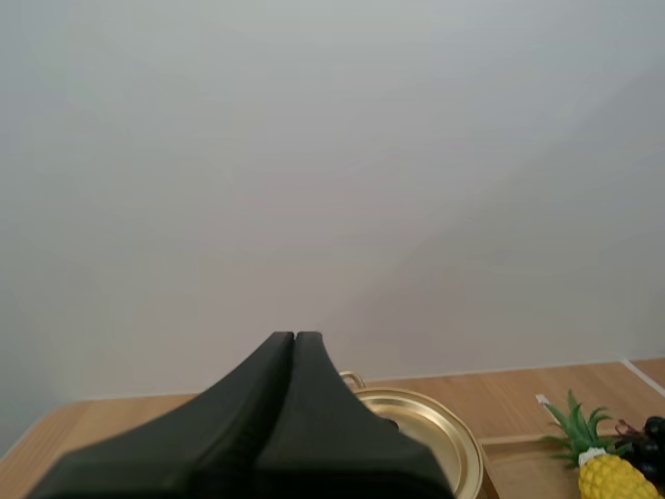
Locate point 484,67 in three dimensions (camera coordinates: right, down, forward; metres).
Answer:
(0.165, -0.205, 0.457)

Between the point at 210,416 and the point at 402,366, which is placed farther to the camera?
the point at 402,366

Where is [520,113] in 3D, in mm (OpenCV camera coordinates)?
(215, -158, 478)

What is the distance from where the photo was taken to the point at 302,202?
0.494m

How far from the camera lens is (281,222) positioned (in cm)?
50.1

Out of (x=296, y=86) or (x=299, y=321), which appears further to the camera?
(x=299, y=321)

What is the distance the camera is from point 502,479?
0.410 metres

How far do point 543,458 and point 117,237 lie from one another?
1.810 ft

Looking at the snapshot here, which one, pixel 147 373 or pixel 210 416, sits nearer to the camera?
pixel 210 416

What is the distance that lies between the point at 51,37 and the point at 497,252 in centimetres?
57.1

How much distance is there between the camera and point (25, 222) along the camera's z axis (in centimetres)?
47.7

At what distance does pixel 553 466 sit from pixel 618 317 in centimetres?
27.4

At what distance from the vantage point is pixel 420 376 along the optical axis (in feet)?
1.937

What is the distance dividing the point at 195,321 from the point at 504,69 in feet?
1.619

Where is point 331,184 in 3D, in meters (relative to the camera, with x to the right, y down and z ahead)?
(-0.010, -0.075, 0.490)

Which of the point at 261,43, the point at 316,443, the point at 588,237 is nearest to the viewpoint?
the point at 316,443

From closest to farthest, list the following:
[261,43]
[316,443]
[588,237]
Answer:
[316,443]
[261,43]
[588,237]

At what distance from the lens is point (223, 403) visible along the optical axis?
73 millimetres

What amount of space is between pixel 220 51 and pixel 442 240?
1.128 ft

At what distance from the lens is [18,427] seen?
56.9 centimetres

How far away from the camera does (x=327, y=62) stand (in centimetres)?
44.4

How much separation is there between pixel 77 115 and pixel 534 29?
51.9 centimetres

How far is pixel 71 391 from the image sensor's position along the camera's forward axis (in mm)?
557
